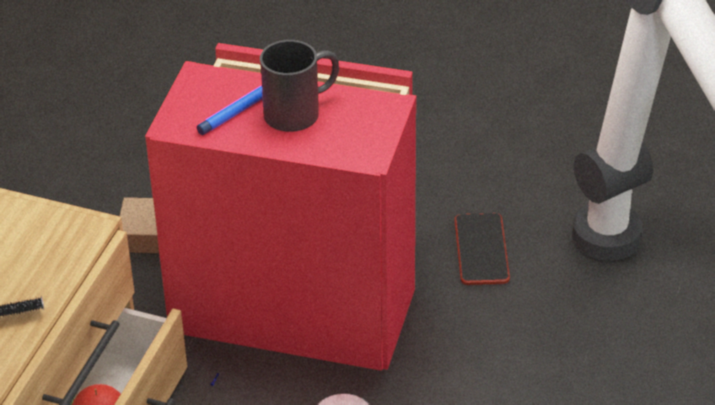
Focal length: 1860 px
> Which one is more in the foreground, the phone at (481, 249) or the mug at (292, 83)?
Between the mug at (292, 83) and the phone at (481, 249), the nearer to the camera turns out to be the mug.
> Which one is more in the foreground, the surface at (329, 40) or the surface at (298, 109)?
Between the surface at (298, 109) and the surface at (329, 40), the nearer to the camera turns out to be the surface at (298, 109).
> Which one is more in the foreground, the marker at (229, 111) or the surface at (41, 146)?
Between the surface at (41, 146) and the marker at (229, 111), the nearer to the camera turns out to be the marker at (229, 111).
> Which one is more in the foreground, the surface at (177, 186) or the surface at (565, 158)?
Between the surface at (565, 158) and the surface at (177, 186), the nearer to the camera turns out to be the surface at (177, 186).
